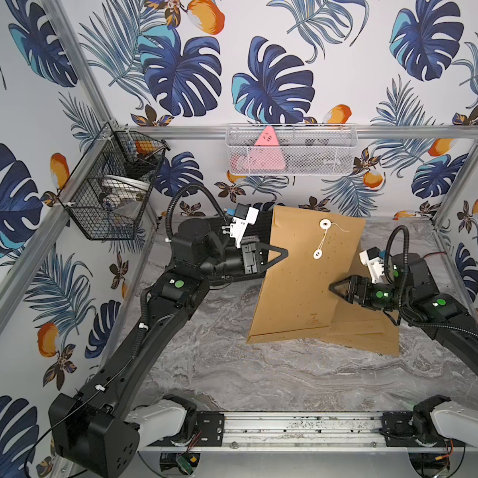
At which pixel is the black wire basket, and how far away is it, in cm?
(106, 198), 85.1 cm
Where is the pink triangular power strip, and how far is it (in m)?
(266, 154), 0.930 m
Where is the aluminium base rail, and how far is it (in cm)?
(269, 431), 77.3 cm
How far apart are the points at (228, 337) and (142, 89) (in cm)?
77.7
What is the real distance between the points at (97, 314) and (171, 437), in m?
0.444
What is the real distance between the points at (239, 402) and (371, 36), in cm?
102.4
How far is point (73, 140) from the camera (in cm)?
80.4
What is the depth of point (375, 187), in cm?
116.0
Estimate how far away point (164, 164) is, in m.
1.072
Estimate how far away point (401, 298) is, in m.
0.607
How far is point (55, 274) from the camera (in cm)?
72.6
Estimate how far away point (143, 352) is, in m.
0.449
